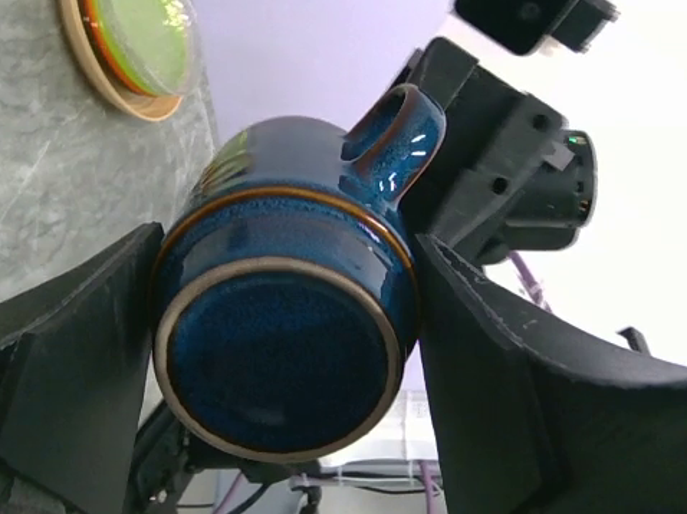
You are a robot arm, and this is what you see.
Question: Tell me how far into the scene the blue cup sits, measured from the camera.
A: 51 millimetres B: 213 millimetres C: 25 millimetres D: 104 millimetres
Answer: D

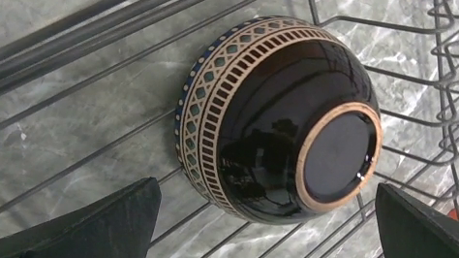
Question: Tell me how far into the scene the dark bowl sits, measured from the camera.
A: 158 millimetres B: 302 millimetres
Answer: A

